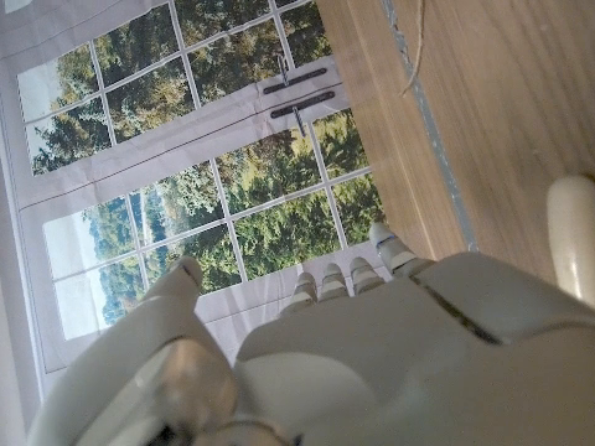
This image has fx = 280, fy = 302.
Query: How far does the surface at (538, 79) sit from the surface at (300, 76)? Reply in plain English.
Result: Straight-line distance, the surface at (300, 76) to the surface at (538, 79): 18.1 inches.
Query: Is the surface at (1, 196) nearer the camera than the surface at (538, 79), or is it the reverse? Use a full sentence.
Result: Between the surface at (1, 196) and the surface at (538, 79), the one closer to the camera is the surface at (538, 79).
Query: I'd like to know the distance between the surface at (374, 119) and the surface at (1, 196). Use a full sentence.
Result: The surface at (1, 196) lies at a distance from the surface at (374, 119) of about 31.3 inches.
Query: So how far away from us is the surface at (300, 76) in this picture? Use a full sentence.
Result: The estimated depth of the surface at (300, 76) from the camera is 21.4 inches.
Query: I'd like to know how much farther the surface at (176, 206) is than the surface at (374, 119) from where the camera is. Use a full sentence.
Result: The distance from the camera to the surface at (176, 206) minus the distance to the surface at (374, 119) comes out to 5.2 inches.
